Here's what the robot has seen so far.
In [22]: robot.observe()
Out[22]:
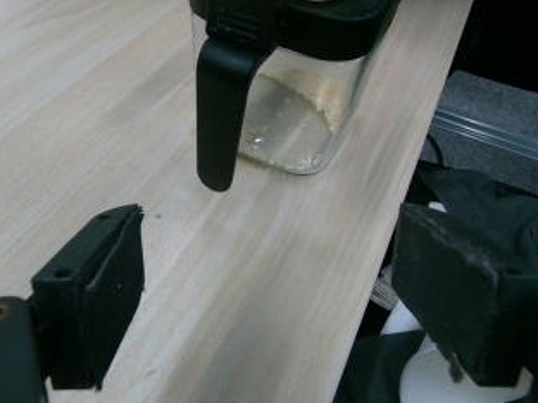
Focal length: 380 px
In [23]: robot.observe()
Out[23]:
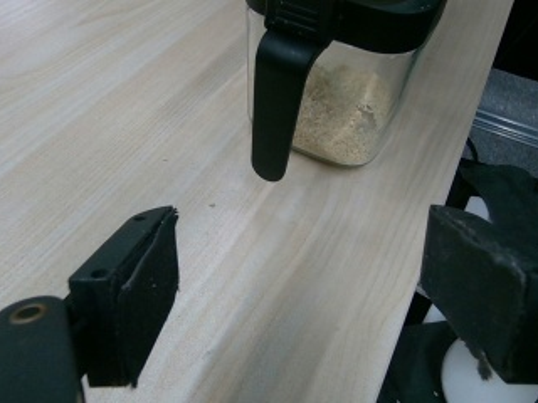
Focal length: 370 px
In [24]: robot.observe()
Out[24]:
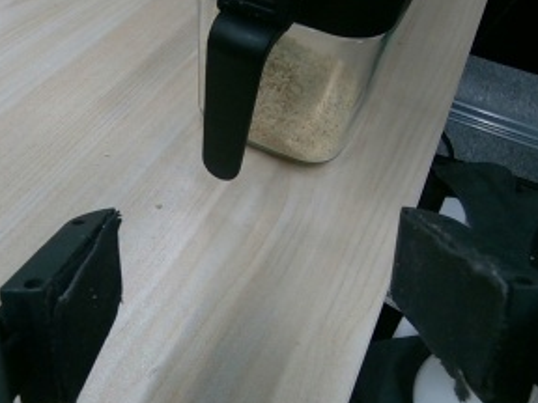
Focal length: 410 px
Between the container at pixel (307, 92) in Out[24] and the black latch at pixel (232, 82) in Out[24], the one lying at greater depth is the container.
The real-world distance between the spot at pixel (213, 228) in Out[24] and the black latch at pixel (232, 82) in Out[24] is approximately 6.3 cm.
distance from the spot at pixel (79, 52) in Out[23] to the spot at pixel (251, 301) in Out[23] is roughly 19.8 cm
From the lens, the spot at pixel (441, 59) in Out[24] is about 25.0 cm away.
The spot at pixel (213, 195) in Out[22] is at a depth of 17.6 cm.
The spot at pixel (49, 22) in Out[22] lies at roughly 24.2 cm from the camera.
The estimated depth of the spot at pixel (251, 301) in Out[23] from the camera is 14.7 cm.
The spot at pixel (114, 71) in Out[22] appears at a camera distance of 22.0 cm.
